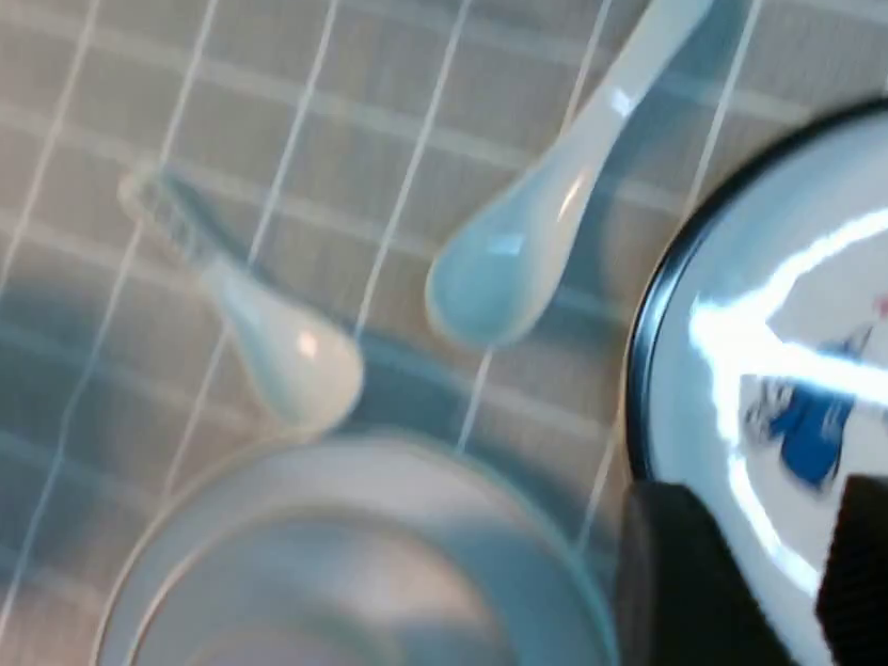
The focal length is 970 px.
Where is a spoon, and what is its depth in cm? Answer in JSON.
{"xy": [496, 272], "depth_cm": 32.4}
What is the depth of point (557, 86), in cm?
32.6
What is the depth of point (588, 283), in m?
0.319
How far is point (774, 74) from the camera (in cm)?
31.1
